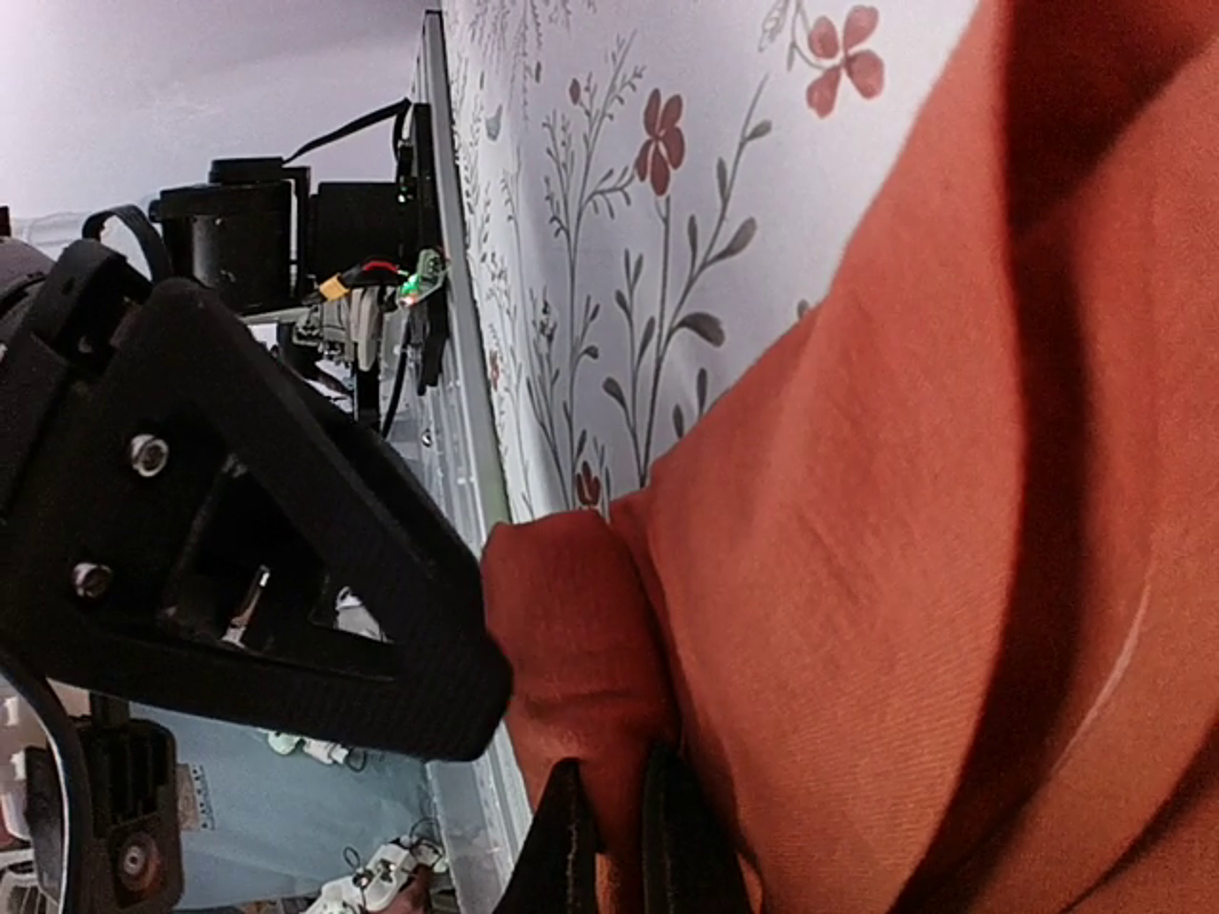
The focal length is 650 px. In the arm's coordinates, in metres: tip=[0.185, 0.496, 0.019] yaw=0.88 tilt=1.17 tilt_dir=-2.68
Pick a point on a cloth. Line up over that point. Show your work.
Cloth: pixel (907, 591)
Where the gripper would land: (710, 759)
Gap right in the picture: about 0.054 m
Gap up in the picture: about 0.045 m
Picture right, in the arm's axes = (cos(yaw), sin(yaw)) = (cos(0.88), sin(0.88)) = (0.637, 0.771)
Picture up, in the arm's axes = (-sin(yaw), cos(yaw)) = (-0.771, 0.637)
Move = gap right * picture right + gap up * picture up = 0.054 * (0.637, 0.771) + 0.045 * (-0.771, 0.637) = (0.000, 0.070) m
Goal = tip + move = (0.185, 0.496) + (0.000, 0.070) = (0.185, 0.566) m
Distance to move = sqrt(0.000^2 + 0.070^2) = 0.070 m
Lined up already (within 0.02 m)? 0.070 >= 0.02, so no
